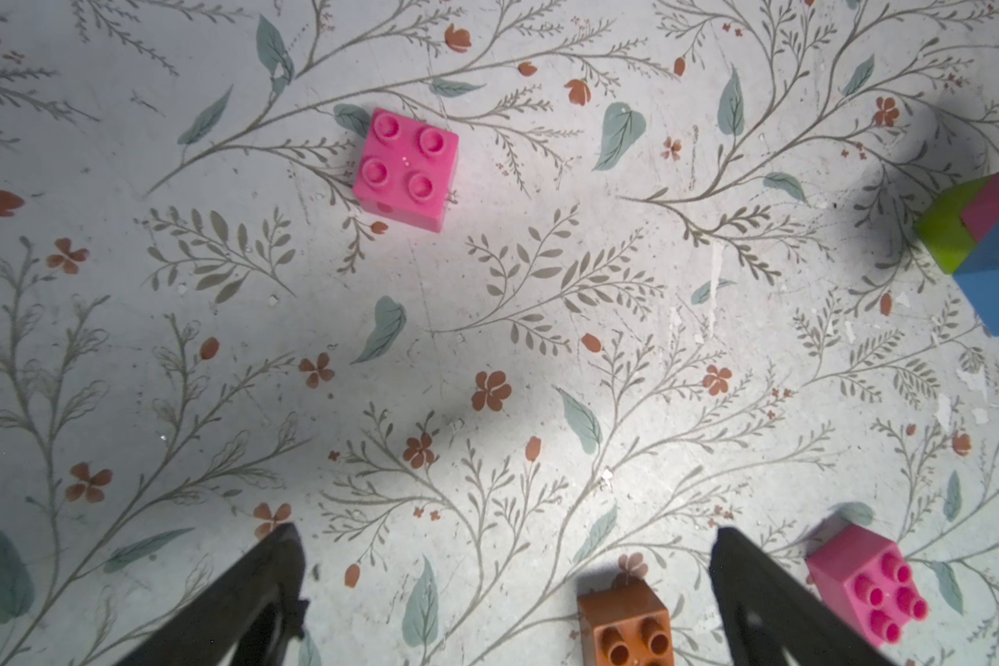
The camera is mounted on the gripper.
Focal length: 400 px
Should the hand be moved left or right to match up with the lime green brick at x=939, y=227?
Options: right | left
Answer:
right
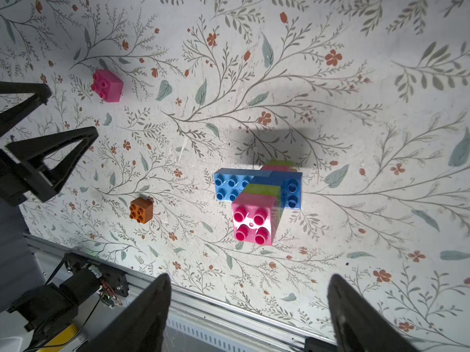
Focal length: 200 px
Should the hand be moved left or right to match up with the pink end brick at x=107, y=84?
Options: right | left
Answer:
left
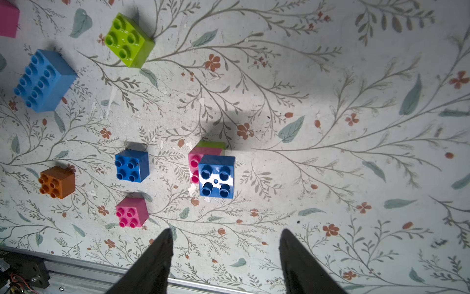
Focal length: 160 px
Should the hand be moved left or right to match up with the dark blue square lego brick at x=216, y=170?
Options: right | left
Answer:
left
